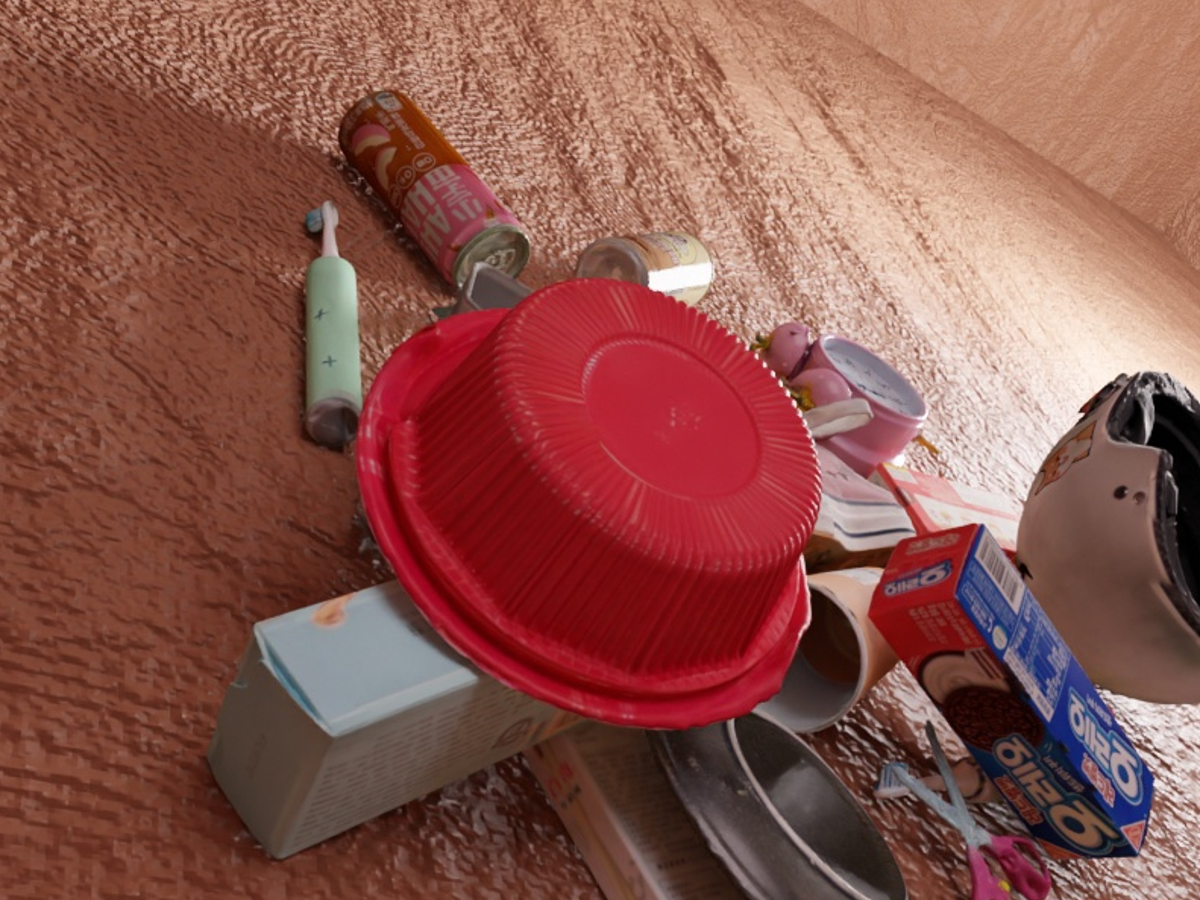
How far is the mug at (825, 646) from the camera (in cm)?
74.5
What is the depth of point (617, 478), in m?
0.49
